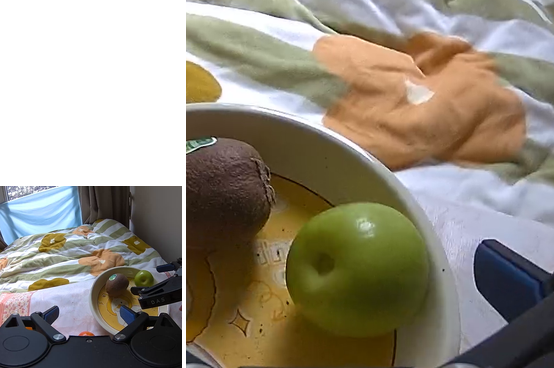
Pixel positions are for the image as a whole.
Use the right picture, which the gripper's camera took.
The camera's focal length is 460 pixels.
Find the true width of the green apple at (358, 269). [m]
Roughly 0.053 metres
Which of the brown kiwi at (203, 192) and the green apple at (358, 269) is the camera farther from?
The brown kiwi
